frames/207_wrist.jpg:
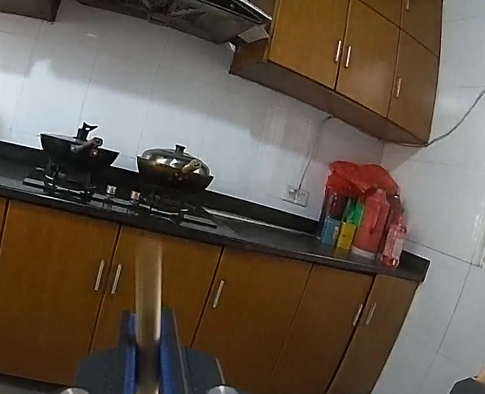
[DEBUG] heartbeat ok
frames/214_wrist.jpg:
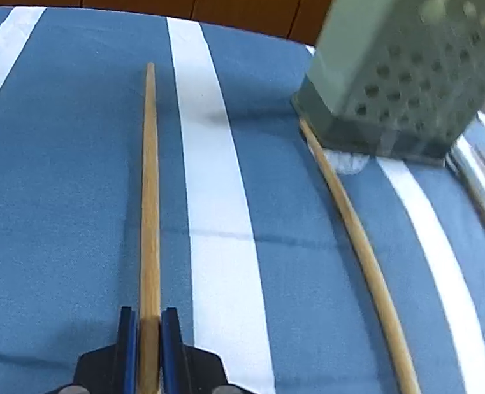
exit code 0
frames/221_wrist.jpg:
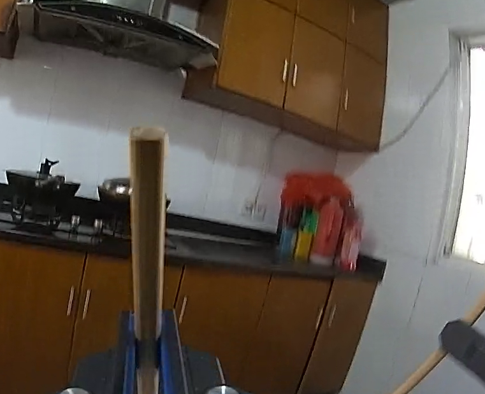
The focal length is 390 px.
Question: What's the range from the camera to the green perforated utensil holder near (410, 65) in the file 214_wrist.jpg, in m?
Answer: approx. 0.20 m

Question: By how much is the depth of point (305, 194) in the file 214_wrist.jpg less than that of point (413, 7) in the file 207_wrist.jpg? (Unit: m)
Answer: 1.73 m

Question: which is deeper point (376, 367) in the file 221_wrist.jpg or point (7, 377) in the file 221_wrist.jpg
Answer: point (376, 367) in the file 221_wrist.jpg

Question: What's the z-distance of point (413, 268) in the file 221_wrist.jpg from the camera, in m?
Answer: approx. 1.90 m

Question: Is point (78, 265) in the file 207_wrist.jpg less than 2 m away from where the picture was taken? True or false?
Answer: true

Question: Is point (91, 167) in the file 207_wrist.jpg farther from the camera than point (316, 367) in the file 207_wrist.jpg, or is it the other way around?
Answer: point (316, 367) in the file 207_wrist.jpg

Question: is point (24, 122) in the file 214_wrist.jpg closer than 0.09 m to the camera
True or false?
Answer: false

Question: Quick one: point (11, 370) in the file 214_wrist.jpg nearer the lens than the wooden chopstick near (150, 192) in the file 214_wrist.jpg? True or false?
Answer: true

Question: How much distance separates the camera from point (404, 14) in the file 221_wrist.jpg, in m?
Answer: approx. 2.17 m

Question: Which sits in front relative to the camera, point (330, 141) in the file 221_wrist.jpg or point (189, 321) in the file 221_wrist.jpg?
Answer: point (189, 321) in the file 221_wrist.jpg

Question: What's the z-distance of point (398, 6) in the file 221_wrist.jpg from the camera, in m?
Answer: approx. 2.21 m

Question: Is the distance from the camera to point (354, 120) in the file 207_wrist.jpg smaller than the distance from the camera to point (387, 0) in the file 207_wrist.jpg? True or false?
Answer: false

